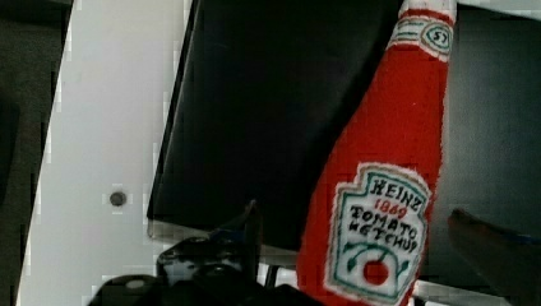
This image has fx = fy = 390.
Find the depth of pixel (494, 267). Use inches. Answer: 5.4 in
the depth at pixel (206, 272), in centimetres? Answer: 10.2 cm
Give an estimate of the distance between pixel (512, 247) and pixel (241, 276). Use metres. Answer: 0.088 m
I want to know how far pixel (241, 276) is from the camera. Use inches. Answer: 4.0 in
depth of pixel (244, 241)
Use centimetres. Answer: 12.2 cm
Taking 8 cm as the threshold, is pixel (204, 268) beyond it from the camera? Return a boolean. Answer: true
